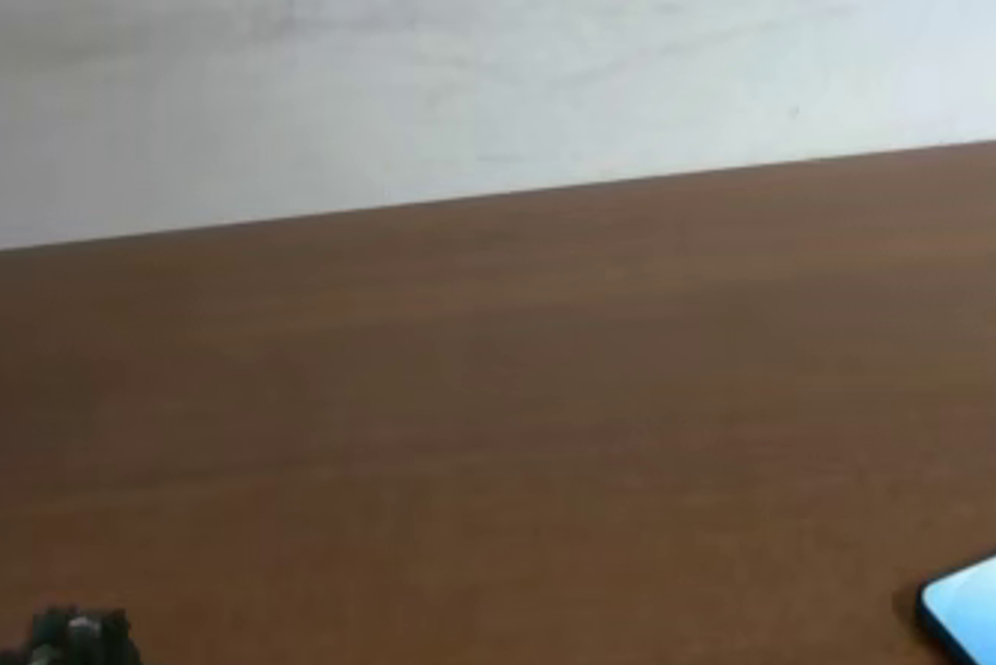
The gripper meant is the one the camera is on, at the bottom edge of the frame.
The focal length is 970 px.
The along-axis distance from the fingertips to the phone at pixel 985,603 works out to 15.5 centimetres.
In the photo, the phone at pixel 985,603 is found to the right of the gripper.
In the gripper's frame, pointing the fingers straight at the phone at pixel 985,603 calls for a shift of 11.6 centimetres to the right and 13.5 centimetres down.
